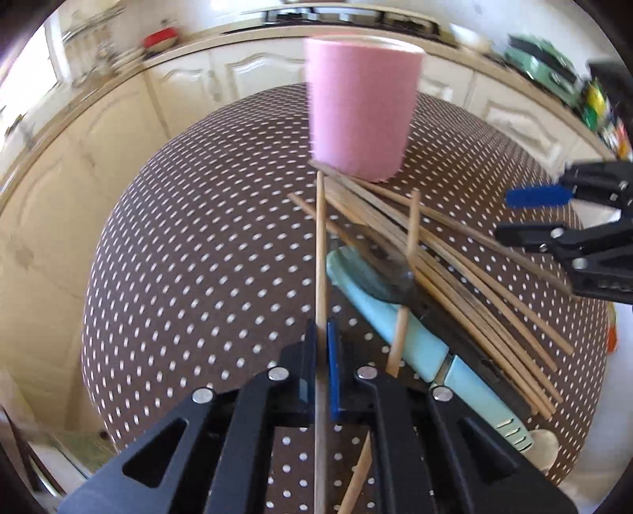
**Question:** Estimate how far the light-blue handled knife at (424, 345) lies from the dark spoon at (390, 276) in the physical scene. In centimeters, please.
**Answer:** 4.1 cm

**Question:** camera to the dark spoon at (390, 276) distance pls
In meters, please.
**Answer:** 0.121 m

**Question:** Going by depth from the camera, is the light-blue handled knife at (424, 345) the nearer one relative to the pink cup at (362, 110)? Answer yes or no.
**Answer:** yes

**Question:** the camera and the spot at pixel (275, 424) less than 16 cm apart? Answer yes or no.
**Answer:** yes

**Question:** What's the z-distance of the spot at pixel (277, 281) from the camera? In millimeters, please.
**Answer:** 140 mm

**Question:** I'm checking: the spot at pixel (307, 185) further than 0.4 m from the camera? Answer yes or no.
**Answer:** no

